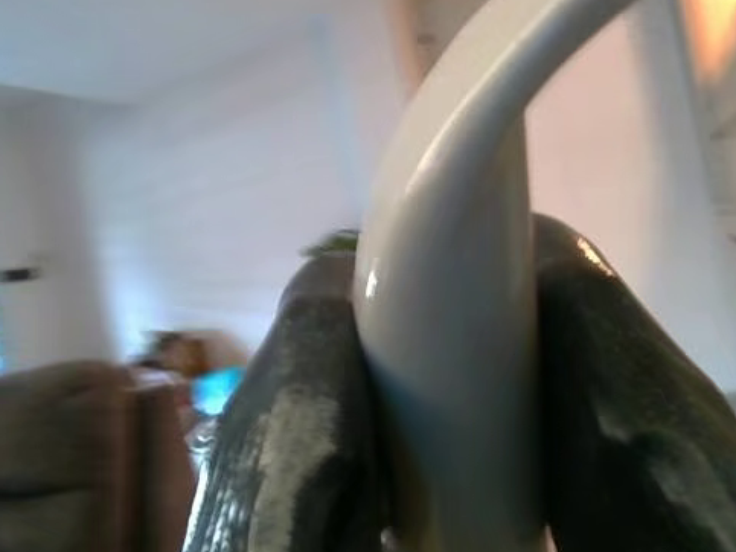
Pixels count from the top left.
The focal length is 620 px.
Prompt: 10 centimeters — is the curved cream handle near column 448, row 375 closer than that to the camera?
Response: Yes.

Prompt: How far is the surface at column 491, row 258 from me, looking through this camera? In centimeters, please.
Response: 6.2 centimeters.

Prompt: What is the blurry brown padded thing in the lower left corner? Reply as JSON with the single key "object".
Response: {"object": "sofa or armchair"}

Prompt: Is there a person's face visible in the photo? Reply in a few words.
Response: No, none is visible.

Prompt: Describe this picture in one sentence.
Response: A smooth, curved, pale object is held between two dark gripper fingers in a blurry room with light walls and brown furniture at the lower left.

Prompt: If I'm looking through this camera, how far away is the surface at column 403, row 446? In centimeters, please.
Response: 7.0 centimeters.

